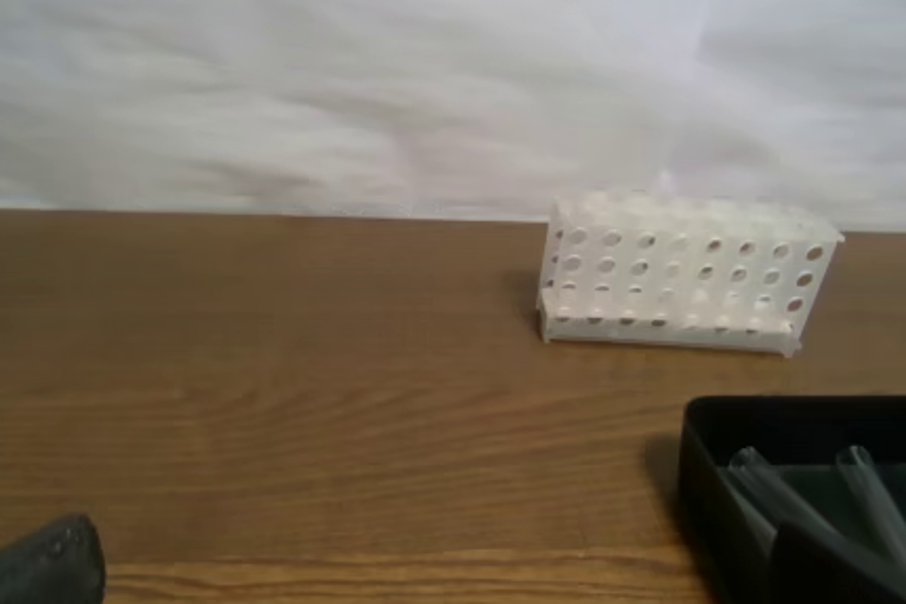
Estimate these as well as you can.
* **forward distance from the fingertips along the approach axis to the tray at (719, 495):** 7in.
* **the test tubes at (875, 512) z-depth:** 14in.
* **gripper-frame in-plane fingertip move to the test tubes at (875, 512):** Right by 8in; down by 7in.
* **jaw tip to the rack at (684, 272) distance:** 16in.
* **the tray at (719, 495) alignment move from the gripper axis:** Right by 5in; down by 5in.
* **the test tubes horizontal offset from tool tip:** Right by 8in.
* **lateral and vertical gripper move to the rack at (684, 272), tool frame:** Right by 6in; down by 4in.
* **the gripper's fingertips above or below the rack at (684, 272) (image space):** Below.
